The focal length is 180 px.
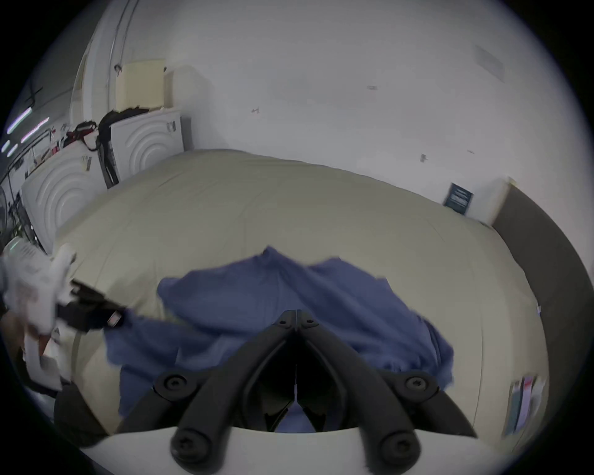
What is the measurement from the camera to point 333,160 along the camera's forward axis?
895mm

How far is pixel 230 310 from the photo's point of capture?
212mm

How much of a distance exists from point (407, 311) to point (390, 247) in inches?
7.09

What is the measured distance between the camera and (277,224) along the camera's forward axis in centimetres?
39.9

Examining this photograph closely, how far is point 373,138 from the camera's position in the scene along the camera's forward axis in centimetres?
75.0

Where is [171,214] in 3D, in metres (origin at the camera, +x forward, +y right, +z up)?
(0.394, -0.339, 0.064)

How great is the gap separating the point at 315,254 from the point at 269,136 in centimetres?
90.0

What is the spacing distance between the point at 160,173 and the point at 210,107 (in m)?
0.683

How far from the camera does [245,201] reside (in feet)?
1.530

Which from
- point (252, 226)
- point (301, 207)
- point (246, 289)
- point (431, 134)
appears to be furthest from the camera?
point (431, 134)

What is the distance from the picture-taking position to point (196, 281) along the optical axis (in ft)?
0.787

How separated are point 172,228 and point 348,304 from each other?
1.326 ft

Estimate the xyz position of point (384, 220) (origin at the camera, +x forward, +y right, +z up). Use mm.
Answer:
(470, 253, 51)

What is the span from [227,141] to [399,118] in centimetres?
107.6

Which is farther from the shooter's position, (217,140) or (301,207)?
(217,140)

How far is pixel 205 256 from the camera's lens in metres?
0.300

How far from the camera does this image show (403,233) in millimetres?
431

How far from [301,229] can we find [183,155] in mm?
993

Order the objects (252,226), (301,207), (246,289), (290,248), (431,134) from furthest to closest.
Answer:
(431,134) > (301,207) > (252,226) > (290,248) > (246,289)

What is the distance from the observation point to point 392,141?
2.366 feet

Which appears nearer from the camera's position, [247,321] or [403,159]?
[247,321]

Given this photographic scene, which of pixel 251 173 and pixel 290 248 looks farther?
pixel 251 173

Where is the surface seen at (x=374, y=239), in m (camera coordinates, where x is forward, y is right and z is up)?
(0.392, 0.183, -0.004)
